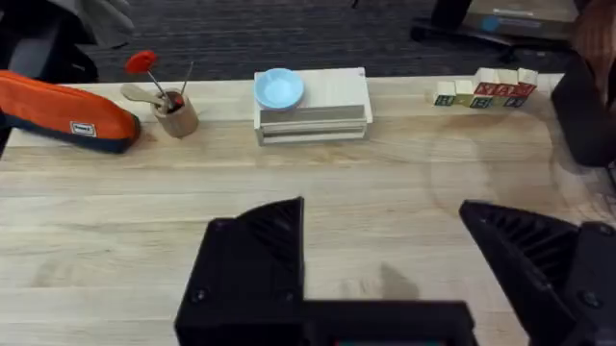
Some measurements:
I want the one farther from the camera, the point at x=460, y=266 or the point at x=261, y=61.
point at x=261, y=61
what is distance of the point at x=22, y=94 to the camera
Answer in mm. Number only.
543
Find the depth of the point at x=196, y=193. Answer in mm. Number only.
554
